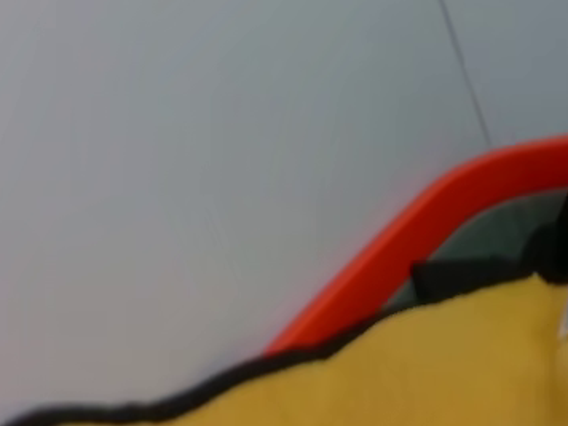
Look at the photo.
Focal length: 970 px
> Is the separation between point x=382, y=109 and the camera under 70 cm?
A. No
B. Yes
B.
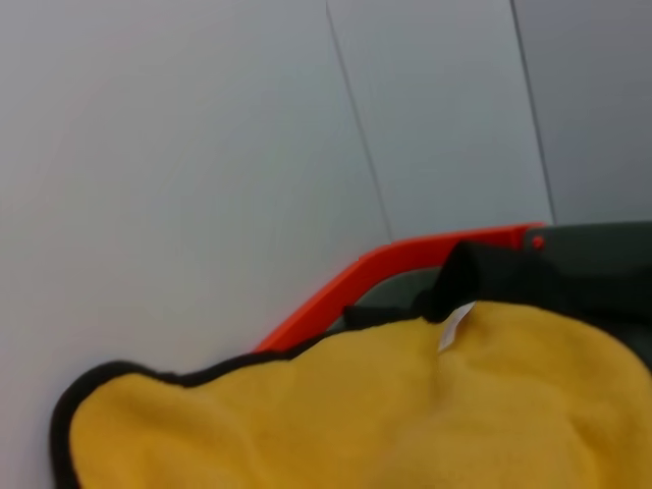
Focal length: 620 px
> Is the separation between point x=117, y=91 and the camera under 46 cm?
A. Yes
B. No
A.
